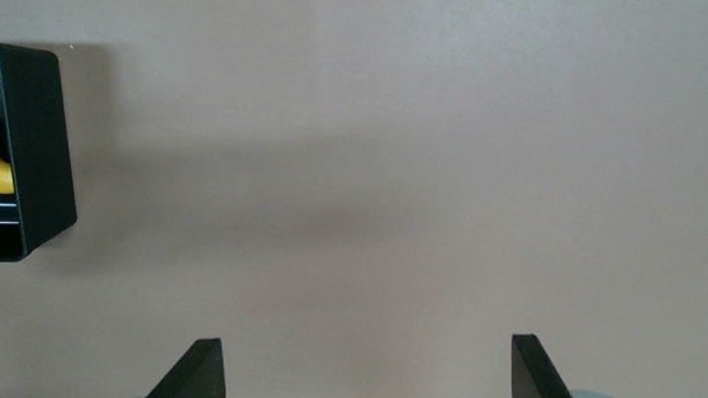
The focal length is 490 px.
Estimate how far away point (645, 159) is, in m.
0.61
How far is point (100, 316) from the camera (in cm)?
67.2
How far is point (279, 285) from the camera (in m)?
0.66
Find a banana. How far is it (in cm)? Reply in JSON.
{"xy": [1, 171], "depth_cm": 56.2}
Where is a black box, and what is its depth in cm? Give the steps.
Pixel: (31, 140)
Edges: (34, 50), (34, 247)
Size in the image = 247 - 50 = 197 px
Actual size ≈ 22.5 cm
Distance from the camera = focal length × actual size / size in the image = 490 × 22.5 / 197 = 56.0 cm
